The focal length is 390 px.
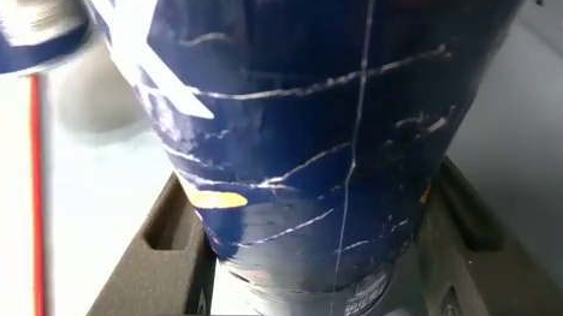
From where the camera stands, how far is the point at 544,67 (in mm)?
222

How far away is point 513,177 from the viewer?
194 millimetres

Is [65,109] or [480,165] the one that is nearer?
[480,165]

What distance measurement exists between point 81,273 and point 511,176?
0.21 metres

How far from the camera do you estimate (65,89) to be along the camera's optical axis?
246 mm

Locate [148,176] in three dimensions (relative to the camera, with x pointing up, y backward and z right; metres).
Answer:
(-0.009, -0.208, -0.070)

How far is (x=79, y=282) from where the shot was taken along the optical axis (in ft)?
0.59

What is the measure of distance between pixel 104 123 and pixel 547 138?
24.3 cm

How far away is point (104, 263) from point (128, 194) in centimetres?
3.6

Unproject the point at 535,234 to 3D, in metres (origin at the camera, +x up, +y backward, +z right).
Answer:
(-0.035, -0.181, 0.117)

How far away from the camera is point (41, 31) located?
16.4 centimetres

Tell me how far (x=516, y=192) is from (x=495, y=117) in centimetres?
4.5

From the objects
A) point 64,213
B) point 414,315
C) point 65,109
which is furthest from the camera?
point 65,109

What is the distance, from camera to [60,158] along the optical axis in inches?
8.53

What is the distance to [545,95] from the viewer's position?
0.21 meters

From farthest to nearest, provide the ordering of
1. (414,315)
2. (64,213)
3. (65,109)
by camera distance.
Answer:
(65,109) > (64,213) > (414,315)

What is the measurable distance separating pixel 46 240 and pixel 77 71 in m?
0.12

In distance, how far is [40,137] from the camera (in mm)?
225

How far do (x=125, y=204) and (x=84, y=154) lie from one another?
0.04 meters

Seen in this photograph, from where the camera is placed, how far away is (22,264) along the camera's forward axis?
0.18 meters

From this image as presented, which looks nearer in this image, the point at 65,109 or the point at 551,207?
the point at 551,207

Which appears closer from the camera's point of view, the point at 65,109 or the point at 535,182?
the point at 535,182

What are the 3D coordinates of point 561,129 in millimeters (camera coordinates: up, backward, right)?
(15, -203, 147)
